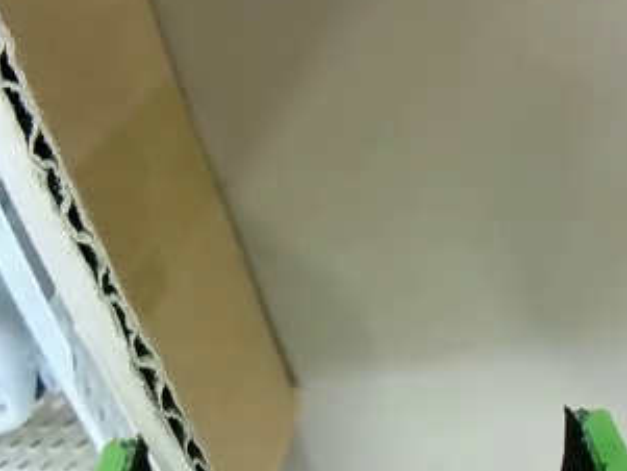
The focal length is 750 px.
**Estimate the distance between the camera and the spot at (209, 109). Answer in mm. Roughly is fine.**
I'd estimate 263 mm.

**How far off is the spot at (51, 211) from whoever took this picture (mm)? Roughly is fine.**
Roughly 104 mm from the viewpoint.

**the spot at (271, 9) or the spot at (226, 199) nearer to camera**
It looks like the spot at (271, 9) is nearer.

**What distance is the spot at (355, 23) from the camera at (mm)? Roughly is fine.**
About 237 mm.

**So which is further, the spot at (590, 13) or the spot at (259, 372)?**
The spot at (259, 372) is more distant.

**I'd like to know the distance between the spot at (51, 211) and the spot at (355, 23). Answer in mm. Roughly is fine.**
That's roughly 156 mm.

